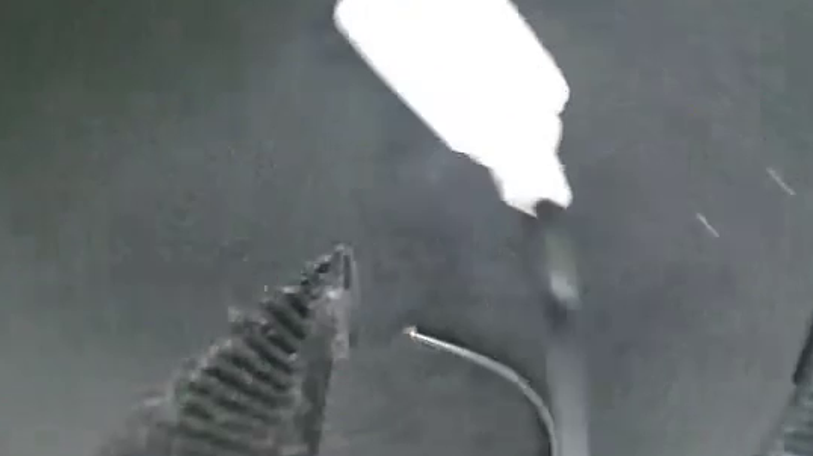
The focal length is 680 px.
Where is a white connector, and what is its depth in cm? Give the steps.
Location: (423, 11)
Opposite edges: (415, 111), (523, 19)
Apparent size = √((523 - 415)² + (111 - 19)²) = 142 px
Real size ≈ 3.7 cm
Distance = focal length · real size / apparent size = 680 · 3.7 / 142 = 17.7 cm
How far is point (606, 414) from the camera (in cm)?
24.1
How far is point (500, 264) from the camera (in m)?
0.210
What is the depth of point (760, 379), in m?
0.234
